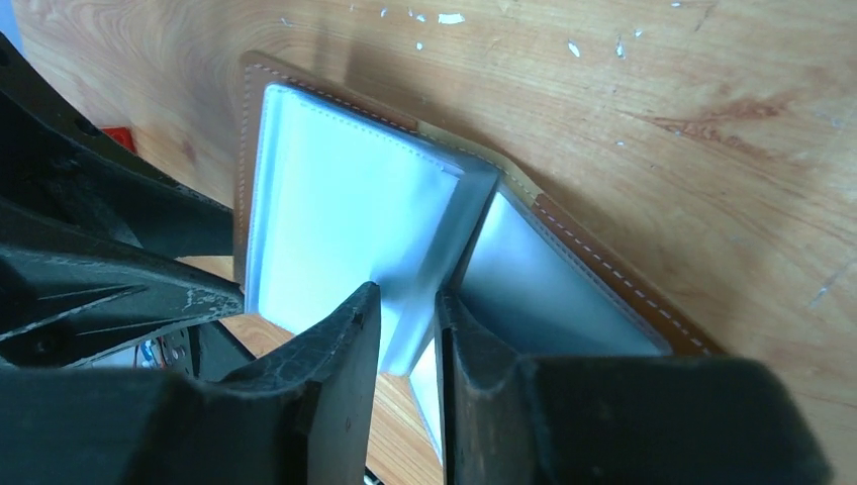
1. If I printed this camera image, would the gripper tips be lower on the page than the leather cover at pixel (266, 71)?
Yes.
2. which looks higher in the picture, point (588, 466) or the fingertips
The fingertips.
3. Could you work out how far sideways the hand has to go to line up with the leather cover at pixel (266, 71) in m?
Left: 0.042 m.
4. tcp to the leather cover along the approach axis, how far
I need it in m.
0.041 m.
